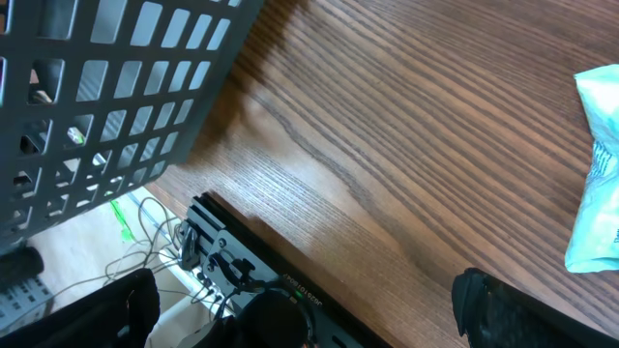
**Question:** How much reach is still needed along the approach axis to get level with the teal pouch at (x=599, y=165)? Roughly is fine.
**Answer:** 10 centimetres

**Question:** left or right of the jaws: the teal pouch at (x=599, y=165)
**Answer:** right

